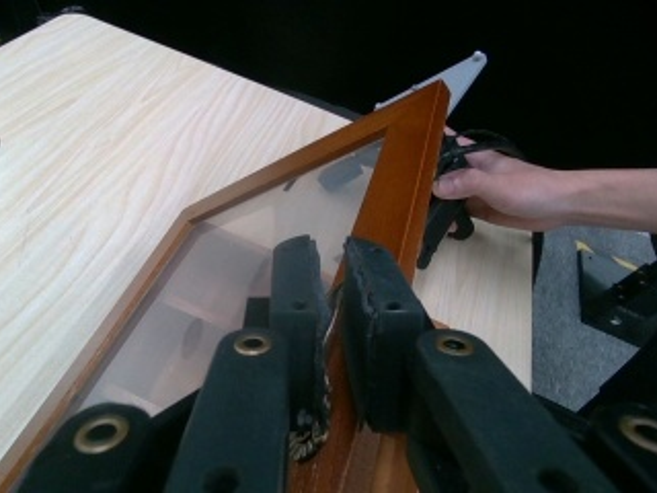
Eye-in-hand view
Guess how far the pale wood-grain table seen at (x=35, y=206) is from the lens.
Approx. 34.2 cm
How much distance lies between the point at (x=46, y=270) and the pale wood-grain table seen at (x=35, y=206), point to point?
Approx. 6.6 cm
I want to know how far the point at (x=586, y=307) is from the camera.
Approx. 153.7 cm
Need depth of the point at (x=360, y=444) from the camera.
Approx. 8.5 cm
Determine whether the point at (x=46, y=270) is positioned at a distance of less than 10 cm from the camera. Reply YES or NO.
NO
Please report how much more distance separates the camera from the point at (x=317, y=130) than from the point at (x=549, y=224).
Approx. 11.1 cm
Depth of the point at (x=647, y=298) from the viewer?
Approx. 149.3 cm
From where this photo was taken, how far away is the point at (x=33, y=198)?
Approx. 34.5 cm
